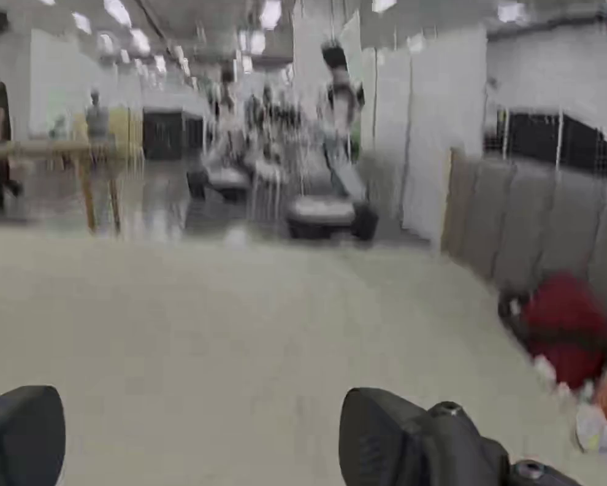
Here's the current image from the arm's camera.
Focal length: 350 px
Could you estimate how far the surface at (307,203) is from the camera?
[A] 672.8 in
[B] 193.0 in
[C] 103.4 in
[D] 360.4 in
C
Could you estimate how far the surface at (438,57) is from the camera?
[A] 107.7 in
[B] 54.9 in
A
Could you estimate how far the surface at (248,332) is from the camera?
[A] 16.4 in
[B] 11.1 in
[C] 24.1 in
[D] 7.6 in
C
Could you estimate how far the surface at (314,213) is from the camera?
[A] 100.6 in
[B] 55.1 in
A
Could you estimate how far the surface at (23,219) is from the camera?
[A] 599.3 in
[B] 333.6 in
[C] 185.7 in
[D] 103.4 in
D
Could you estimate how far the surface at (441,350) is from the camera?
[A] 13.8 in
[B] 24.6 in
B
